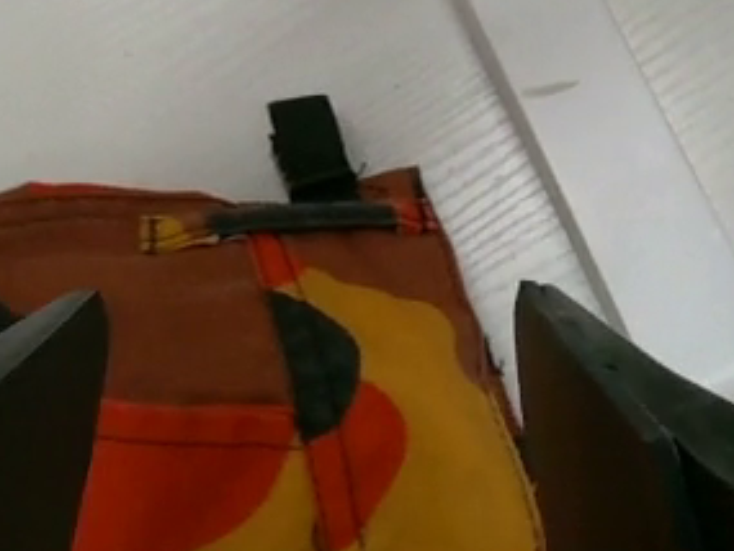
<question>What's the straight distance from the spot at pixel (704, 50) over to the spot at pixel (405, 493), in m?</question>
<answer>0.128 meters.</answer>
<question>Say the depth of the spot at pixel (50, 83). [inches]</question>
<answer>10.8 inches.</answer>
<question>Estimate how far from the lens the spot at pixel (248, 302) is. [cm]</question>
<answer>21.4 centimeters.</answer>
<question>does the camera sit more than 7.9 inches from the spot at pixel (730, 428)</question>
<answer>No.</answer>
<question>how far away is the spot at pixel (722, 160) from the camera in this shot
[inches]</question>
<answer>9.5 inches.</answer>
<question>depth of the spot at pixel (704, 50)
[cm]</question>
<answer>24.5 centimeters.</answer>
